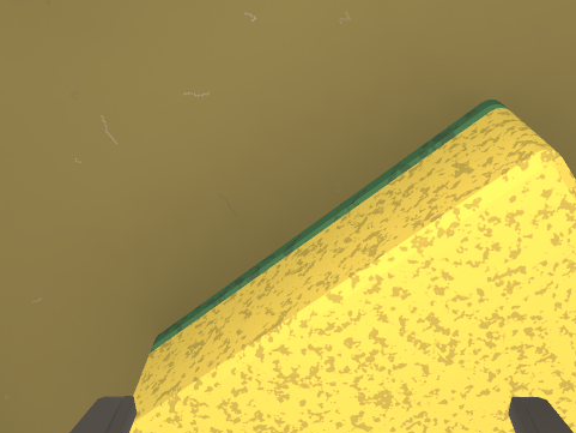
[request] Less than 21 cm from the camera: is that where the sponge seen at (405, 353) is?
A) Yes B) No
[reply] A) Yes
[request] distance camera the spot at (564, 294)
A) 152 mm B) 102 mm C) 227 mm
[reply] B) 102 mm
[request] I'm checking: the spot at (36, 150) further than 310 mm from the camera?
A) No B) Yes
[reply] A) No
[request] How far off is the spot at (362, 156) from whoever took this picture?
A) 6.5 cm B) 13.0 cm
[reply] B) 13.0 cm
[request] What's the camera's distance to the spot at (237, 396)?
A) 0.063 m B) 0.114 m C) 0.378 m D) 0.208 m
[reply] B) 0.114 m
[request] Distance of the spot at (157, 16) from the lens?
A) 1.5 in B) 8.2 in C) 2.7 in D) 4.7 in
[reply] D) 4.7 in
